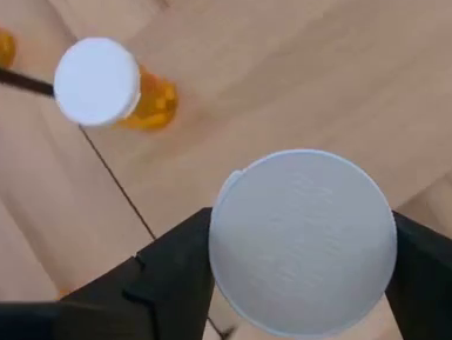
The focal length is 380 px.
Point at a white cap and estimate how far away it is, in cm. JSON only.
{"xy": [304, 231], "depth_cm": 8.9}
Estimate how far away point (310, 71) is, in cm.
24.1
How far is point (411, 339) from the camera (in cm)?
8.4
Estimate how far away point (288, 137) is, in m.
0.242
